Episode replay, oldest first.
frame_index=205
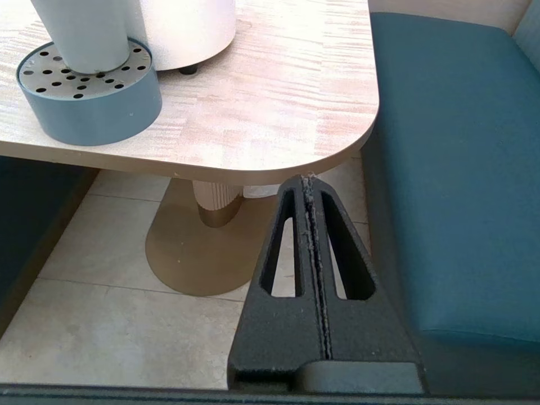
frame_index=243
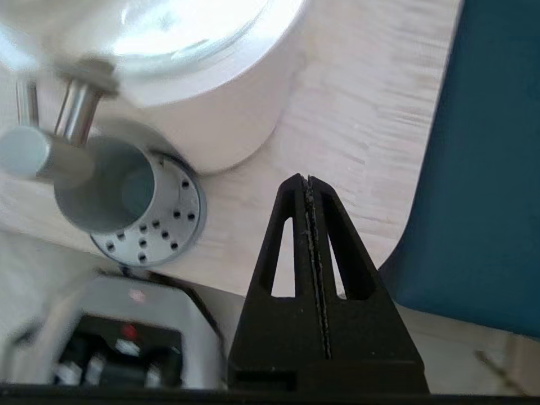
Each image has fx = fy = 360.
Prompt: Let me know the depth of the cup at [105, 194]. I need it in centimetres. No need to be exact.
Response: 32

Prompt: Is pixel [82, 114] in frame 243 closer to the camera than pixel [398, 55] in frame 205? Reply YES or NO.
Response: YES

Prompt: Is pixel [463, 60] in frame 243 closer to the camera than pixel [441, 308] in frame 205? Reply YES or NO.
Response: NO

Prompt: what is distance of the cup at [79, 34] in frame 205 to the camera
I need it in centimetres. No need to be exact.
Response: 30

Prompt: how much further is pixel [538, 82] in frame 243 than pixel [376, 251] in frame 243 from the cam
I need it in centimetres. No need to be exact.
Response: 35

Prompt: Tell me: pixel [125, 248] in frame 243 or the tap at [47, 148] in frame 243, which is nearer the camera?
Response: tap at [47, 148] in frame 243

